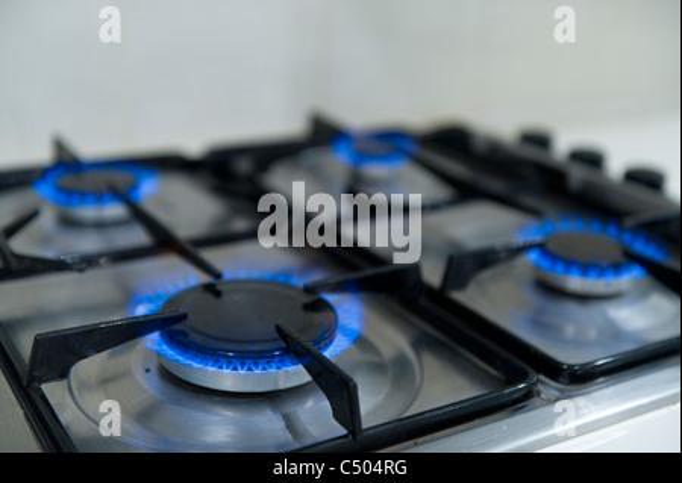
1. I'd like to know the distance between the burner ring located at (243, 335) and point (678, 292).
28.4 centimetres
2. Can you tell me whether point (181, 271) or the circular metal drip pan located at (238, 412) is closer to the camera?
The circular metal drip pan located at (238, 412)
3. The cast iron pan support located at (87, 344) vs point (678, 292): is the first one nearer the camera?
Yep
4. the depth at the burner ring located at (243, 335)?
64.8 centimetres
